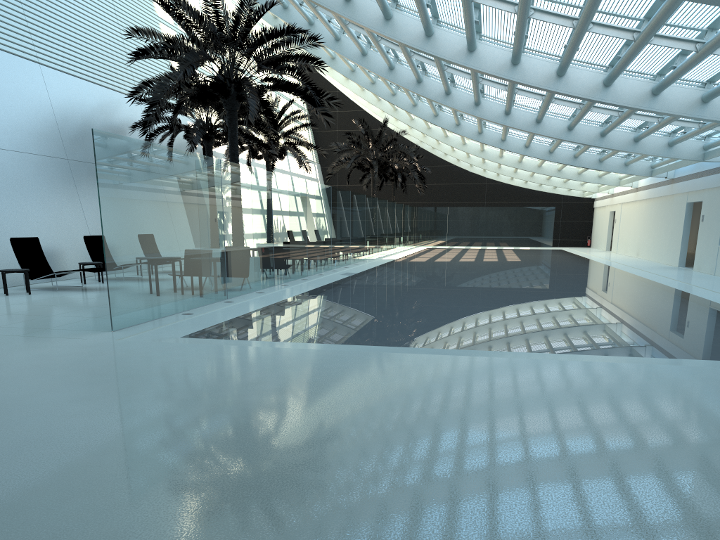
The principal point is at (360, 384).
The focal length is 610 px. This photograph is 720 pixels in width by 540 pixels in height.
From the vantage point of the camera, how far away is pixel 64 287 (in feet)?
47.1

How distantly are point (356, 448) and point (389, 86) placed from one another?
73.5 feet

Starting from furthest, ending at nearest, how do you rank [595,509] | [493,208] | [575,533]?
[493,208] → [595,509] → [575,533]

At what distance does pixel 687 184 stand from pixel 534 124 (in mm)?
7209

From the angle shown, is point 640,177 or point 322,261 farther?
point 640,177

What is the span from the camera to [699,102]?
40.1 feet

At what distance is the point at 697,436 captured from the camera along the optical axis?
4397 millimetres

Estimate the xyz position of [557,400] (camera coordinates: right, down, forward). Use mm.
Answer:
(1701, 141, 5286)

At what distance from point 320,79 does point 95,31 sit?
25979 millimetres

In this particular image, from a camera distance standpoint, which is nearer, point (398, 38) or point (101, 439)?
point (101, 439)

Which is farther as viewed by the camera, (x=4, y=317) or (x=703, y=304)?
(x=703, y=304)

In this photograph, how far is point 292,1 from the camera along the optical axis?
1703 cm

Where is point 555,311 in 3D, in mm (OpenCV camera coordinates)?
(3550, -1323, 11114)

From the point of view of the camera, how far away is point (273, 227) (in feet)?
48.0

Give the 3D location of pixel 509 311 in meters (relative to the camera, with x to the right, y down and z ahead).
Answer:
(2.70, -1.32, 11.09)

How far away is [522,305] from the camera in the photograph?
11.9m

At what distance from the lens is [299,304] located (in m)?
11.9

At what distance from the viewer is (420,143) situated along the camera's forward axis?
4204cm

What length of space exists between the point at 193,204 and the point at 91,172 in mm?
9624

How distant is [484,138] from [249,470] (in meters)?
23.7

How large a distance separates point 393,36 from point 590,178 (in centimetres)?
1954

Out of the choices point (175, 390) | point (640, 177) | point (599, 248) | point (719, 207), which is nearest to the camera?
point (175, 390)

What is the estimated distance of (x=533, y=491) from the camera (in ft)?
11.4
